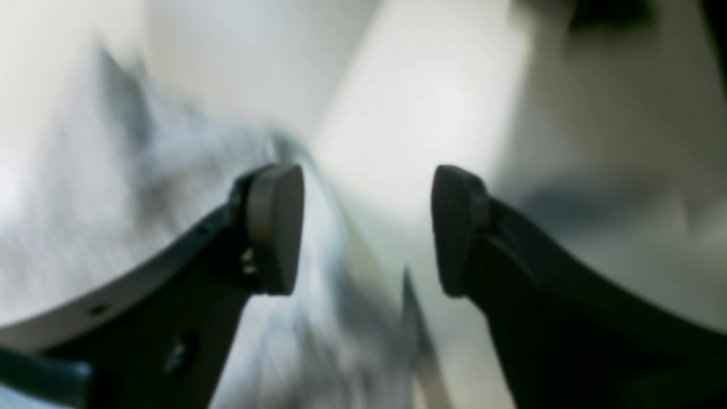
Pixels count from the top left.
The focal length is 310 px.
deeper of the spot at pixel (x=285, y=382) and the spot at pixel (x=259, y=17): the spot at pixel (x=259, y=17)
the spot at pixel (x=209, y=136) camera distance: 7.9 in
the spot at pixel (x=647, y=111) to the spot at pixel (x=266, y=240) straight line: 8.3 in
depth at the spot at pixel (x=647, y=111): 6.7 in
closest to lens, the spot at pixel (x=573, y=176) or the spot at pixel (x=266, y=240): the spot at pixel (x=266, y=240)
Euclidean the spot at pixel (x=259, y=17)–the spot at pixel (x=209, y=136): 3.4 in
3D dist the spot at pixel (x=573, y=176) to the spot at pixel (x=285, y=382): 7.8 in
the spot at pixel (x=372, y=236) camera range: 7.2 in
